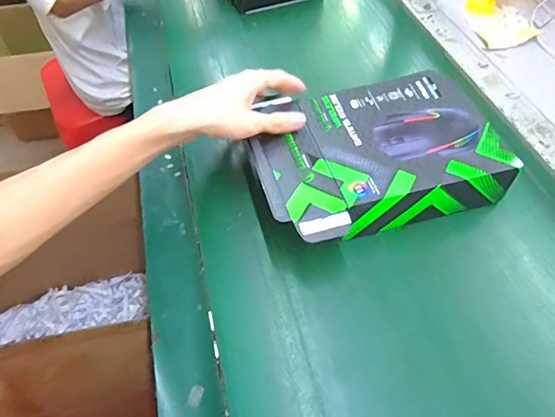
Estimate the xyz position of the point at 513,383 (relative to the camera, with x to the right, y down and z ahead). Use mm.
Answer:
(187, 138, 336)

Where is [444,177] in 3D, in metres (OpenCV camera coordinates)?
(0.158, -0.029, 0.402)

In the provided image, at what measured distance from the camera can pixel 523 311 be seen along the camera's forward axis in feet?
1.240

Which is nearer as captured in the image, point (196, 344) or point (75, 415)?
point (196, 344)

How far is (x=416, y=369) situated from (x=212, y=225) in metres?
0.232

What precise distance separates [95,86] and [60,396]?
1.904 ft

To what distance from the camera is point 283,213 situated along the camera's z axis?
379 millimetres

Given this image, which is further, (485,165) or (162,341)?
(485,165)

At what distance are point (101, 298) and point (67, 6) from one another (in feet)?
2.131

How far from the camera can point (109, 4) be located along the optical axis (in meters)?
0.766

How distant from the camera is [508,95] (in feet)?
1.841

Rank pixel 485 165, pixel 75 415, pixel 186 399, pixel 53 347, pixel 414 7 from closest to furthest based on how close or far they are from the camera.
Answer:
pixel 186 399 → pixel 485 165 → pixel 53 347 → pixel 75 415 → pixel 414 7

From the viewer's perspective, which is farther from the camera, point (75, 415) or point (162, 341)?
point (75, 415)

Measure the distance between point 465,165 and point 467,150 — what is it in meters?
0.020

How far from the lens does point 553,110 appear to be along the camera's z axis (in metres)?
0.549

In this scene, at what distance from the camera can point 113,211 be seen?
1101 mm

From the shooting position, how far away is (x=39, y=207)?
0.353m

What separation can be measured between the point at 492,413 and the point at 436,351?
57mm

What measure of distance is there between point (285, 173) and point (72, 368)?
0.412 m

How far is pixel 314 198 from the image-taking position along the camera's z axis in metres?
0.390

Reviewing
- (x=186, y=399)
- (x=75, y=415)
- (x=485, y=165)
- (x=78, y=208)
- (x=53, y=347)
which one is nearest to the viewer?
(x=186, y=399)

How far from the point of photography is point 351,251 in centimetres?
41.2

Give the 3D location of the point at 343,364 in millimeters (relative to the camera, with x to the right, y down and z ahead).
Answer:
(55, 129, 351)
